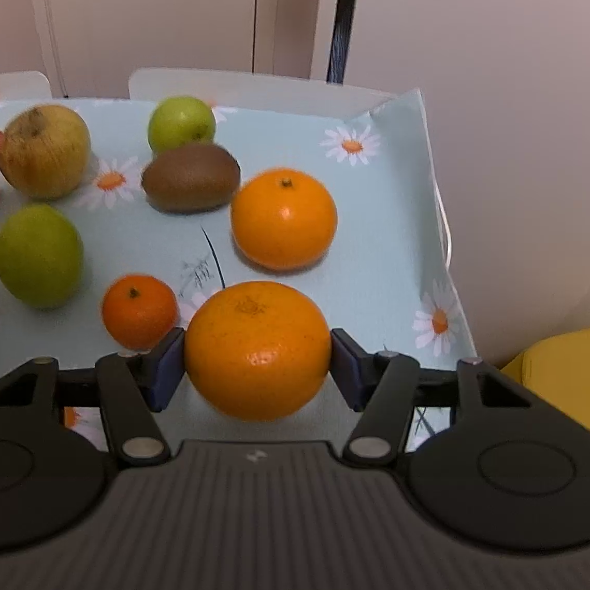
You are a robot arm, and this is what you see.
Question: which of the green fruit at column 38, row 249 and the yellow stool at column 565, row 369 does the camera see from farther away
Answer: yellow stool

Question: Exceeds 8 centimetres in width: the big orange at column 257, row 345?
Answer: No

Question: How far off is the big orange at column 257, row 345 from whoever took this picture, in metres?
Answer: 0.117

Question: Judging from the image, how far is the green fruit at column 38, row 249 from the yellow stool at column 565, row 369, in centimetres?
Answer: 79.8

